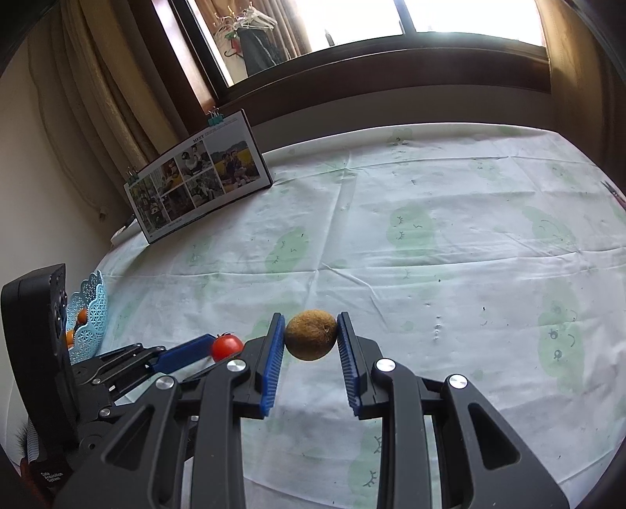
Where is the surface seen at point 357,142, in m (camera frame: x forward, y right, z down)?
(0.373, 0.080, -0.198)

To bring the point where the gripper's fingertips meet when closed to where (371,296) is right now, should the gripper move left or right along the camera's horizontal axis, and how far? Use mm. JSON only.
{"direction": "right", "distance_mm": 43}

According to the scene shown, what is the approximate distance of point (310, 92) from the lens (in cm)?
57.9

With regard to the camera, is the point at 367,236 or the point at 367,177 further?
the point at 367,177

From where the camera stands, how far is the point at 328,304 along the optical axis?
18.0cm

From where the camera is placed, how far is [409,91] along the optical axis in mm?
495

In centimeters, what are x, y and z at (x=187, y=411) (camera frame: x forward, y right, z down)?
(6.3, -4.3, 5.3)

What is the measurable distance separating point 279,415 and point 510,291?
7.11 inches

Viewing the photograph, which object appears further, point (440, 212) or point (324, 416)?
point (440, 212)

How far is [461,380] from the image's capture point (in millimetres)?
64

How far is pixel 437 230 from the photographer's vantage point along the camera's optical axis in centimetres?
19.4

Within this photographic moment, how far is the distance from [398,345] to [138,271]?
427mm

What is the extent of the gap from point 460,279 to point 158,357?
0.23 m

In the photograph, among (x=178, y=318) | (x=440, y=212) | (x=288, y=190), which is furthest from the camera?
(x=288, y=190)

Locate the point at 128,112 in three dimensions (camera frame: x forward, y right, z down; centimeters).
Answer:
(55.9, -66.6, -53.0)

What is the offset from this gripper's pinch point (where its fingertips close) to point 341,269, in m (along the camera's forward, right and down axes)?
(0.072, 0.025, -0.027)

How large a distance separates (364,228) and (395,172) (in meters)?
0.12

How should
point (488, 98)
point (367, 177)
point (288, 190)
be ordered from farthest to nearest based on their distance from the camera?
point (488, 98), point (288, 190), point (367, 177)

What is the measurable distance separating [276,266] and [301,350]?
13.2 cm

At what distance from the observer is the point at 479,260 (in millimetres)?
156

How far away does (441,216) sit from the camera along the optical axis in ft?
0.67

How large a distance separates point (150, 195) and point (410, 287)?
1.515 feet

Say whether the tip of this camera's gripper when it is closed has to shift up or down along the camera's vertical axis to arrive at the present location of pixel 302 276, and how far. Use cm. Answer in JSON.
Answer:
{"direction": "up", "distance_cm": 2.0}

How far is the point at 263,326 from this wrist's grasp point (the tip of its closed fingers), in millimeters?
73

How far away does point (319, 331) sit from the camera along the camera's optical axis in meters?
0.11

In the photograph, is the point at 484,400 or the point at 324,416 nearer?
the point at 484,400

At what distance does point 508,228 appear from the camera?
6.38 inches
